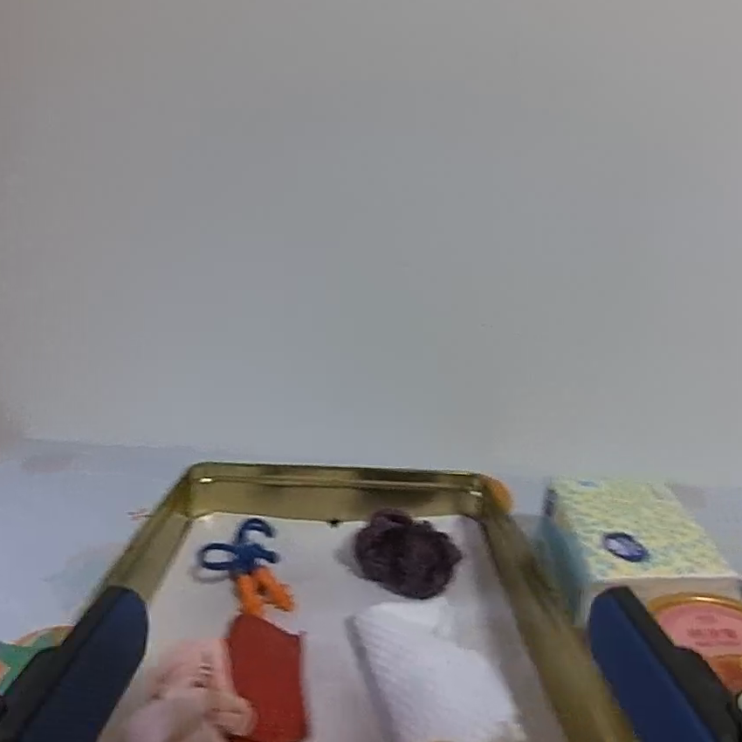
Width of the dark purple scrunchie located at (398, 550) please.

The breadth of the dark purple scrunchie located at (398, 550) is about 5.5 centimeters.

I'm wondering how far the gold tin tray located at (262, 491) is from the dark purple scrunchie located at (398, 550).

From the dark purple scrunchie located at (398, 550) to the gold tin tray located at (262, 491) it is 11.3 centimeters.

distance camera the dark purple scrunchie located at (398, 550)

By my estimate, the dark purple scrunchie located at (398, 550) is 28.1 centimeters from the camera.

